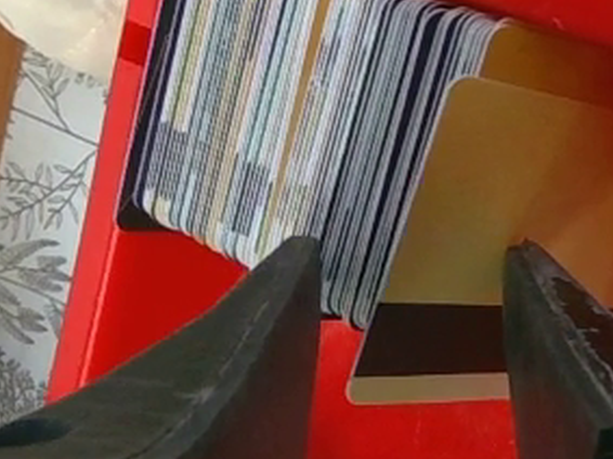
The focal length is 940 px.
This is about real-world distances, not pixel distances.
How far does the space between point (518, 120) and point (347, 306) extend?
0.039 meters

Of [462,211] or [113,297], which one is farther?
[113,297]

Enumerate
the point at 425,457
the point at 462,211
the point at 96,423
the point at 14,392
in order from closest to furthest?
the point at 96,423, the point at 462,211, the point at 425,457, the point at 14,392

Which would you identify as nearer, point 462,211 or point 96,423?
point 96,423

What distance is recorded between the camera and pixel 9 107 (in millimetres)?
300

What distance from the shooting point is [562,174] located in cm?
13.8

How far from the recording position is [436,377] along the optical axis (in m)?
0.148

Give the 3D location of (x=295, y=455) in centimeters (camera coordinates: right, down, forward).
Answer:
(-0.1, 2.7, 11.5)

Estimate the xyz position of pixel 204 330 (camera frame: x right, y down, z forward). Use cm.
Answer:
(-1.1, 1.1, 10.5)

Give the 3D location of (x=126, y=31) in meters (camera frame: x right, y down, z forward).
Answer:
(-0.033, -0.037, 0.176)

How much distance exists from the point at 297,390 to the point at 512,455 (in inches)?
4.89

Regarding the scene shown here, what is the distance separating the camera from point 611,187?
0.141 meters

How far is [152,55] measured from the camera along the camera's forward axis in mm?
165

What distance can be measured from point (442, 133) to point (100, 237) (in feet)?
0.256

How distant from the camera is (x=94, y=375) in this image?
18.9 centimetres

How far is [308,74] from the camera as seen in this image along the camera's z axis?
0.148 m

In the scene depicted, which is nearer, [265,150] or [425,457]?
[265,150]

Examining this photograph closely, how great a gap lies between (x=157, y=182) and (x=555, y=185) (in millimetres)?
70

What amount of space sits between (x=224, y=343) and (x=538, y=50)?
6.2 cm

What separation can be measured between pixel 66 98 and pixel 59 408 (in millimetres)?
213

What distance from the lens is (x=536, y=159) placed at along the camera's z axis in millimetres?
136

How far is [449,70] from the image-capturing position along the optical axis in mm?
132

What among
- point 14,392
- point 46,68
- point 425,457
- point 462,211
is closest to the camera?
point 462,211
